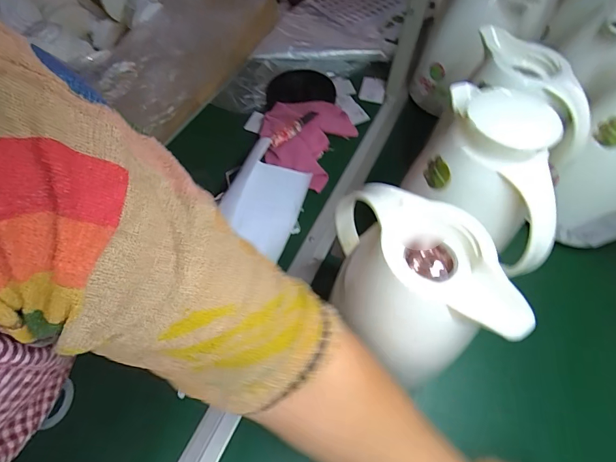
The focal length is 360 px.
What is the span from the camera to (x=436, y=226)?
332 millimetres

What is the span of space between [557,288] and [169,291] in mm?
623

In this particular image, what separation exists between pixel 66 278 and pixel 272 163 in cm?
51.0

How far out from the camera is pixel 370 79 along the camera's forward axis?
798 millimetres

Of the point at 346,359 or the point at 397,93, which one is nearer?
the point at 346,359

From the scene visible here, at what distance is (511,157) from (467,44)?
1.224 feet

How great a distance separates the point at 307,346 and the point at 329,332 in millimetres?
21

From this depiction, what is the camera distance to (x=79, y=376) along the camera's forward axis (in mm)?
447

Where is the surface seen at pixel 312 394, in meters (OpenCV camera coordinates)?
(0.003, 0.117, 0.265)

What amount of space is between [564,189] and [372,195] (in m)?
0.342

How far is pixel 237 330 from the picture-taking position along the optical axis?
0.223m

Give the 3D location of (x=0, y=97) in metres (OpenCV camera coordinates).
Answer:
(-0.120, -0.052, 0.138)

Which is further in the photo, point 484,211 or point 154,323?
point 484,211

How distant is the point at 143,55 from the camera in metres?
0.558

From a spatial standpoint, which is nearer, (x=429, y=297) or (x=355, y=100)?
(x=429, y=297)

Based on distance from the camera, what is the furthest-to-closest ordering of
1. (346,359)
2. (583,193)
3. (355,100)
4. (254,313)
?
1. (355,100)
2. (583,193)
3. (346,359)
4. (254,313)

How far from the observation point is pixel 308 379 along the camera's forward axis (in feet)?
0.862

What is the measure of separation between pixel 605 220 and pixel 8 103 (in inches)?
26.56

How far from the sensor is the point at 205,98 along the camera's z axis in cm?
73.9

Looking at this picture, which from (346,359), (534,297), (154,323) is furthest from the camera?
(534,297)

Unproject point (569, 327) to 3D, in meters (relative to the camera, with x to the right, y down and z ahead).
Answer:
(0.402, 0.148, 0.577)

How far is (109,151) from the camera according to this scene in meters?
0.168

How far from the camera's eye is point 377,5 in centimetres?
96.7
